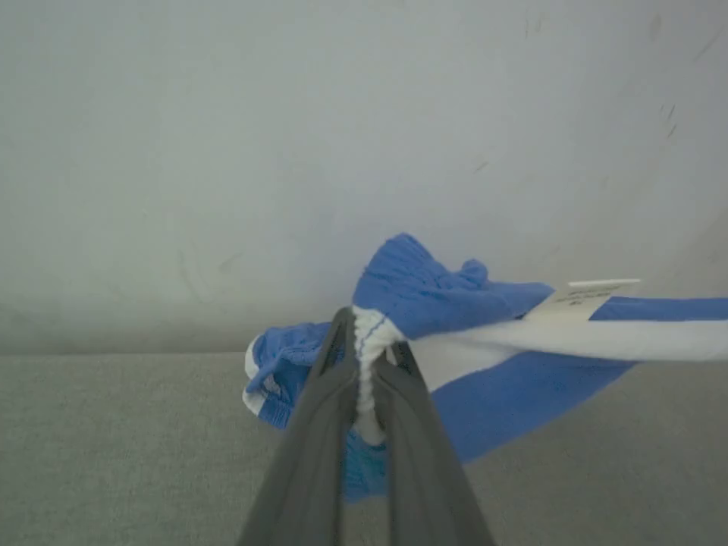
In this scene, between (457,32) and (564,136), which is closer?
(457,32)

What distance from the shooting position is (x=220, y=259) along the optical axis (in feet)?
1.008

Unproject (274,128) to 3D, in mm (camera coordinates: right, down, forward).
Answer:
(-58, -94, 243)

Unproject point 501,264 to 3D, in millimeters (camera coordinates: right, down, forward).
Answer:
(133, -8, 359)

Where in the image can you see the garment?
(502,318)

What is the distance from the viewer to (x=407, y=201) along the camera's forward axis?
0.966 ft

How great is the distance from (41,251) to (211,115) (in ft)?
0.560

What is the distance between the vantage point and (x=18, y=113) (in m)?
0.214

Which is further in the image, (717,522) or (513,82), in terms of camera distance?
(717,522)

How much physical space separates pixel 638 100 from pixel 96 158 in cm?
38.0

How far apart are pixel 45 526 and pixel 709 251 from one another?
0.616 m

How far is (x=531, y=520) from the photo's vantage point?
277 millimetres

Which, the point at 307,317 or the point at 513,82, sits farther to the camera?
the point at 307,317

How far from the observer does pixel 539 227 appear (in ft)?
1.098

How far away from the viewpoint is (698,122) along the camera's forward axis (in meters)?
0.283

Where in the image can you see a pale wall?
[274,151]

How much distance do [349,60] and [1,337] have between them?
37.5 cm

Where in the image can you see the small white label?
[580,298]

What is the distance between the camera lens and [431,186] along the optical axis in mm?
289

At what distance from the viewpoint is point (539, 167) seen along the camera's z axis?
29.1cm
